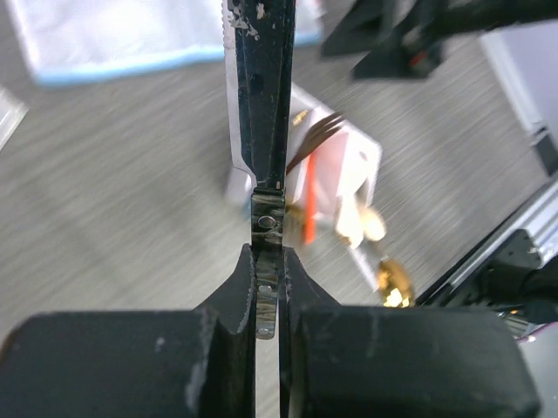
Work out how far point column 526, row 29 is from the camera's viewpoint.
54.1 centimetres
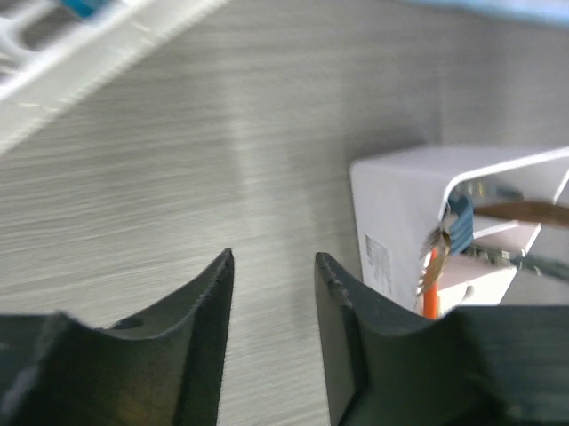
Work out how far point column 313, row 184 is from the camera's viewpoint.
31.1 centimetres
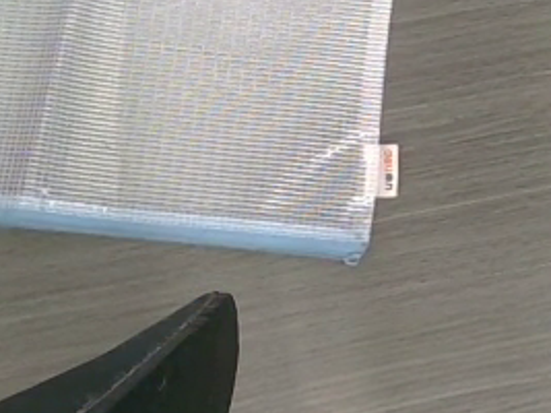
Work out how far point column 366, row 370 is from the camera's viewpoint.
38.8 centimetres
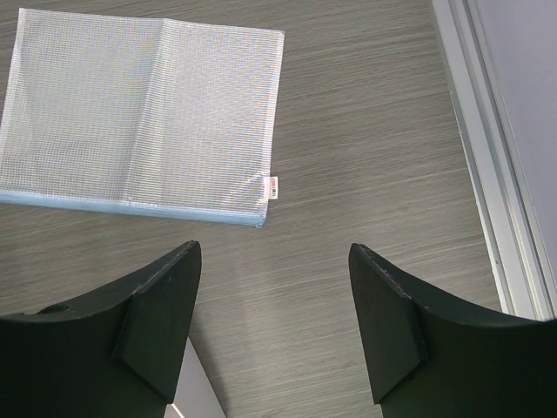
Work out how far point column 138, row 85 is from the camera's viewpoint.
40.6 centimetres
